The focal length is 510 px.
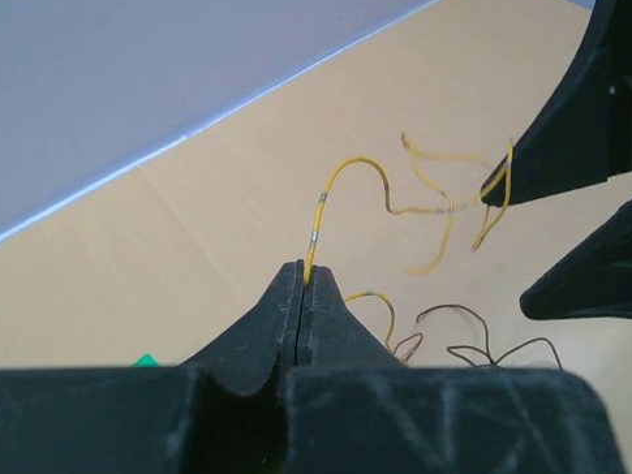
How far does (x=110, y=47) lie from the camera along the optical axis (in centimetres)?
50.6

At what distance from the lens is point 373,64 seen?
64.9cm

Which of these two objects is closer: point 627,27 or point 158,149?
point 627,27

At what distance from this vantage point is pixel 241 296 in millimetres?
467

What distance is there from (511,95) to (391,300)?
302 mm

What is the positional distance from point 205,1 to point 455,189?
1.077 ft

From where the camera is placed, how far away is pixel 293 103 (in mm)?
623

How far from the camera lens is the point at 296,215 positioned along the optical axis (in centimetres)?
51.5

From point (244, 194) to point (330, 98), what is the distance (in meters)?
0.174

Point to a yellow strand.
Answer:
(359, 159)

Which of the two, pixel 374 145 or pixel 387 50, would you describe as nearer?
pixel 374 145

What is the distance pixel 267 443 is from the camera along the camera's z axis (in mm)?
55

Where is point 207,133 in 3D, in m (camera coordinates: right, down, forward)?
(-0.130, -0.125, 0.612)

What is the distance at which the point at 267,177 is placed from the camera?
55.3 centimetres

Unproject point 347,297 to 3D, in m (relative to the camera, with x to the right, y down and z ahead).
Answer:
(0.028, 0.053, 0.450)

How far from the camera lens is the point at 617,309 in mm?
182

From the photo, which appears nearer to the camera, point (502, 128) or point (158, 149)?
point (502, 128)

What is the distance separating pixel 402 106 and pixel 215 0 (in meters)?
0.238
